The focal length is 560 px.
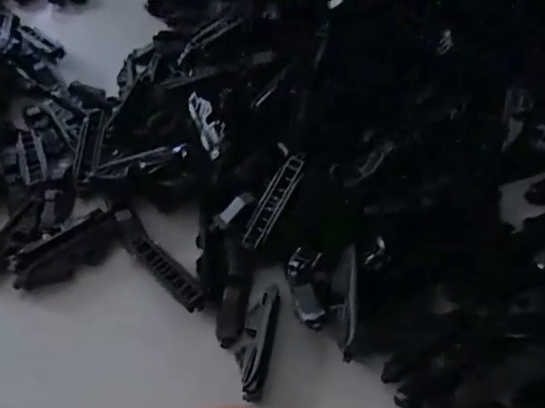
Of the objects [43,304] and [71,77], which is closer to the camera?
[43,304]

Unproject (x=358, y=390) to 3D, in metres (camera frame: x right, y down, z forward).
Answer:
(0.055, 0.119, 0.358)

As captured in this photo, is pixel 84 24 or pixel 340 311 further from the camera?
pixel 84 24

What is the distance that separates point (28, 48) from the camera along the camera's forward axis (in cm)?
56.0

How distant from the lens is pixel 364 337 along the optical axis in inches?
14.81

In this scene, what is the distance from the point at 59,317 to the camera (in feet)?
1.34

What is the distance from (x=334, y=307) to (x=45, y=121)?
0.31 metres

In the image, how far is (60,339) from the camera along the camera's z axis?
15.97 inches

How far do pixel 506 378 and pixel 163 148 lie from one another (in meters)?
0.30

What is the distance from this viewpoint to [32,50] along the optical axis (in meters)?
0.56

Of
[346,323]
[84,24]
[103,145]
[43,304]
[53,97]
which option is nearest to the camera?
[346,323]

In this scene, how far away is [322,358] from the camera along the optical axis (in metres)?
0.37

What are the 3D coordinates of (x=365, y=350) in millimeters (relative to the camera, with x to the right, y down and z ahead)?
(62, 97, 372)

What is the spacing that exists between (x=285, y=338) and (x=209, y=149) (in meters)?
0.16

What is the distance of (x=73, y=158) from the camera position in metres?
0.47

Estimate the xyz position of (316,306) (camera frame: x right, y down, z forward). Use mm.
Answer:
(29, 67, 365)

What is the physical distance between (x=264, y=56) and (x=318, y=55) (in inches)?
1.99

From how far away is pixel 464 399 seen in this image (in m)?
0.36

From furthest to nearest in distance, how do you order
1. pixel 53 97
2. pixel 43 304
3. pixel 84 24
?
pixel 84 24 > pixel 53 97 > pixel 43 304

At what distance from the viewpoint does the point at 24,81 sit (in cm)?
52.9

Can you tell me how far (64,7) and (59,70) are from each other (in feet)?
0.45

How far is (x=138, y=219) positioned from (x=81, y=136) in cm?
10.3
